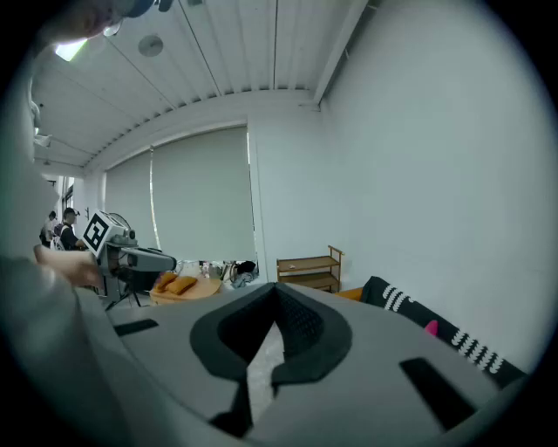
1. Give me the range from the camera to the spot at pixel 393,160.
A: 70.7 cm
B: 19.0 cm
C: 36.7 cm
A
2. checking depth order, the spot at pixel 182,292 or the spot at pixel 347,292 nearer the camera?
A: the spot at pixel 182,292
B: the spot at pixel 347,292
B
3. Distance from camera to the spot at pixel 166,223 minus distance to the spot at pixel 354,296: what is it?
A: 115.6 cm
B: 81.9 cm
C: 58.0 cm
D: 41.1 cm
B
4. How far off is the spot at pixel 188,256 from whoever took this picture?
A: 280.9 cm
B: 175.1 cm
B
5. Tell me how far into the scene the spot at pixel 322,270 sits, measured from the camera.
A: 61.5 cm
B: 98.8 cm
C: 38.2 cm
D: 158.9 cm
D
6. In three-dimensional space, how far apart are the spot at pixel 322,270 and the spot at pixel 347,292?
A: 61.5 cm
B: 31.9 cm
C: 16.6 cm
A
